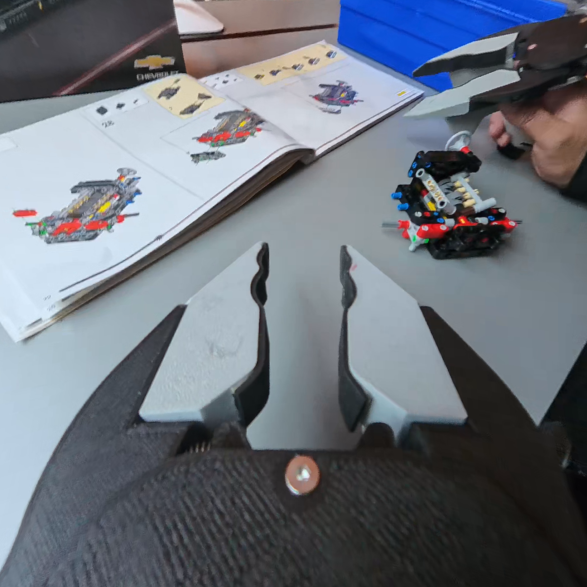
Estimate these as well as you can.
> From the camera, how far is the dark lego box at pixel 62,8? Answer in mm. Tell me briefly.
249 millimeters, roughly.
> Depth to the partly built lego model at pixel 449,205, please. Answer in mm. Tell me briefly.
About 216 millimeters.
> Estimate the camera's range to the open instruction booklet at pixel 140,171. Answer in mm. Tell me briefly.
Its depth is about 240 millimeters.
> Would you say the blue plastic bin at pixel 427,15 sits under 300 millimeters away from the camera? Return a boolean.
False
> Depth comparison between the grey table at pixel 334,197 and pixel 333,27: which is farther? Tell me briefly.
That would be pixel 333,27.
